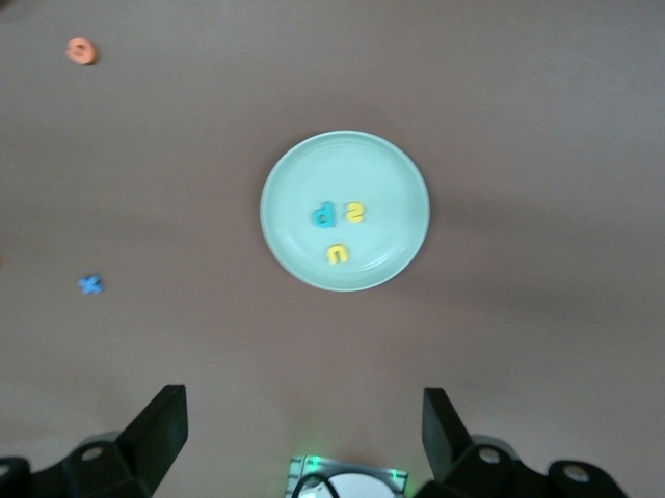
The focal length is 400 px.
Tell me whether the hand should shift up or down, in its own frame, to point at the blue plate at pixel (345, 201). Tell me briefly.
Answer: Shift up.
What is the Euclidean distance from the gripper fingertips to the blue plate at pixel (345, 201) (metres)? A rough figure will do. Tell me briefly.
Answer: Around 0.35 metres to the blue plate.
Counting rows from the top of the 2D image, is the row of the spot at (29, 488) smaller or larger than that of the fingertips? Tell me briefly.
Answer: The row number is larger for the spot at (29, 488).
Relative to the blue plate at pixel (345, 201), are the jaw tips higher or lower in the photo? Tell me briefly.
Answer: The jaw tips are lower in the photo.
